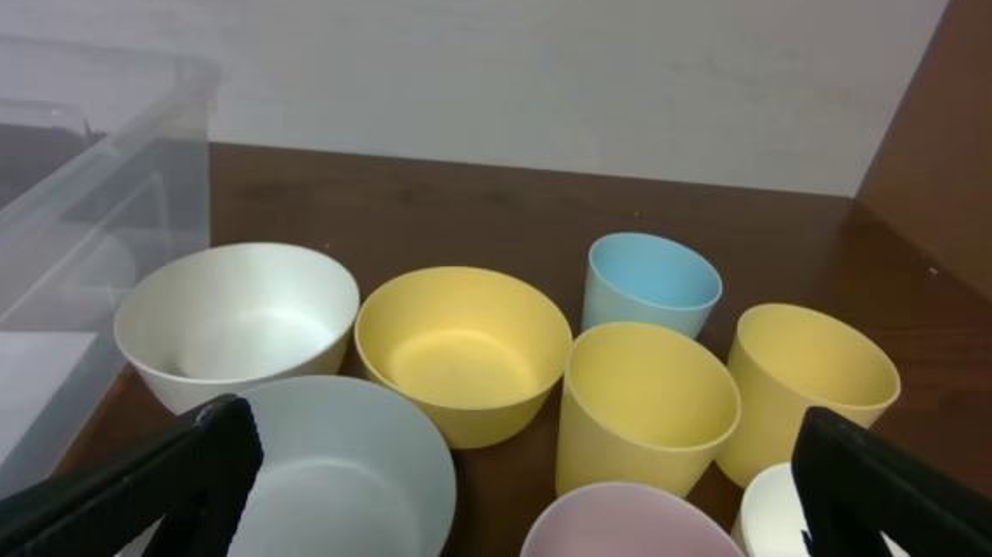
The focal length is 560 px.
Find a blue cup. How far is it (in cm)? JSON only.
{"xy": [655, 282], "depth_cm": 35.3}
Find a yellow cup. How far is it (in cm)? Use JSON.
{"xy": [651, 409], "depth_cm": 28.4}
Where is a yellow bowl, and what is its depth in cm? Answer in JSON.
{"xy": [463, 334], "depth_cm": 36.7}
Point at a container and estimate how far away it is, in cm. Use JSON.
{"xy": [85, 115], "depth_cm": 35.5}
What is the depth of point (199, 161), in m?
0.361
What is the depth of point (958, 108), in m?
0.554
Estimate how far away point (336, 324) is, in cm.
33.2
